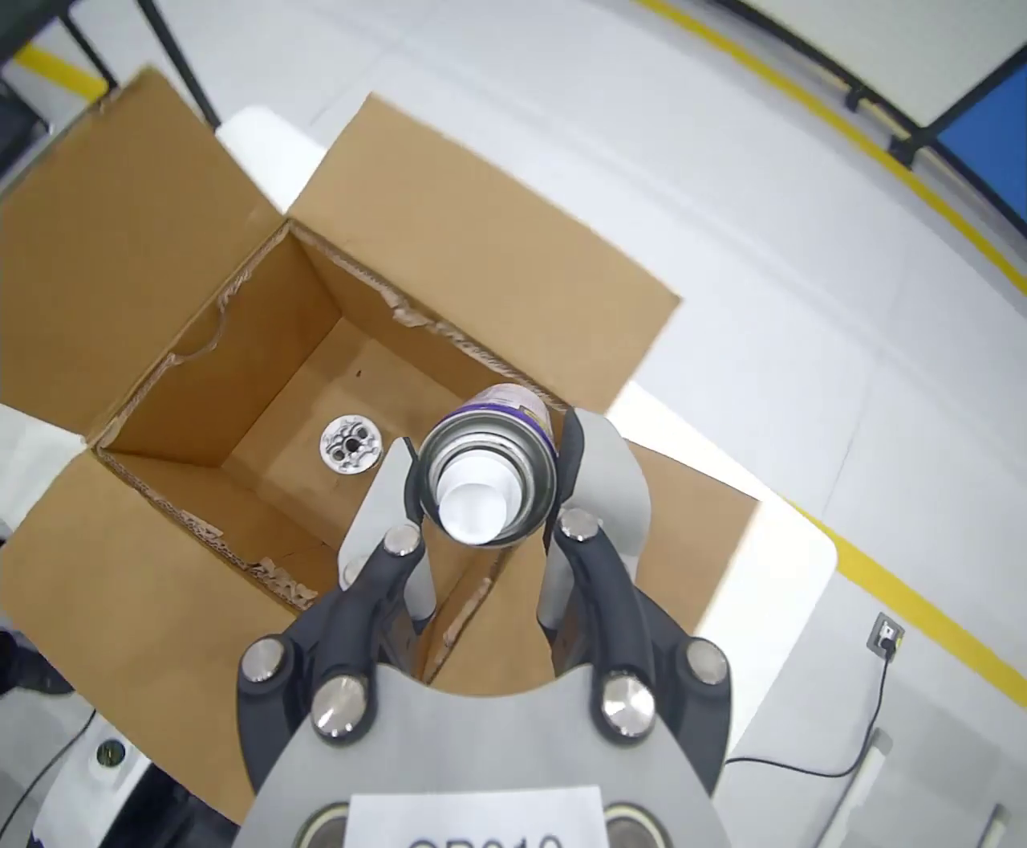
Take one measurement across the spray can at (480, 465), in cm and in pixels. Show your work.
True size ≈ 3.7 cm
Endpoints: (417, 465), (555, 465)
Size in pixels = 555 − 417 = 138 px
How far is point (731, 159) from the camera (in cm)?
130.8
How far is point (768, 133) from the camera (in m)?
1.34
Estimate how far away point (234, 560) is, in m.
0.26
